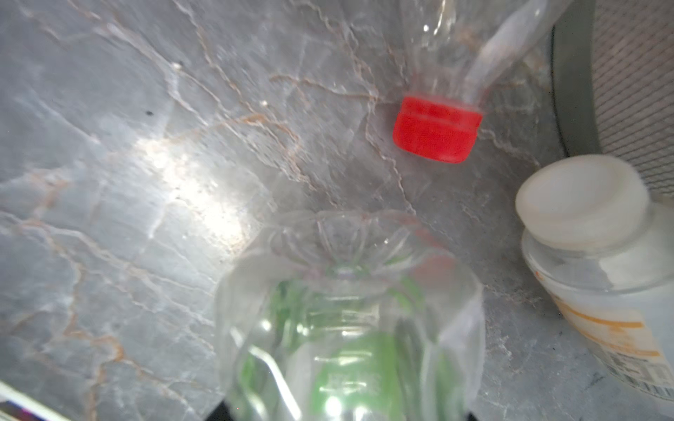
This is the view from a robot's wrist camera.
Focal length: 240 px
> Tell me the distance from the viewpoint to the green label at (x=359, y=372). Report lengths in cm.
About 6.9 centimeters.
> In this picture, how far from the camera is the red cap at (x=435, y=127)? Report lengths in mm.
About 84 millimeters.
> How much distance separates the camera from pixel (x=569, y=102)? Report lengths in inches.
About 4.6 inches.
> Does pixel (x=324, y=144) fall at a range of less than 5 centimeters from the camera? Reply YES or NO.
NO.
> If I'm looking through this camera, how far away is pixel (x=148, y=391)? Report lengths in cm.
About 11.9 centimeters.
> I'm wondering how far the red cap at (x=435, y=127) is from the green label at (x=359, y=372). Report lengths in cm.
About 7.8 centimeters.
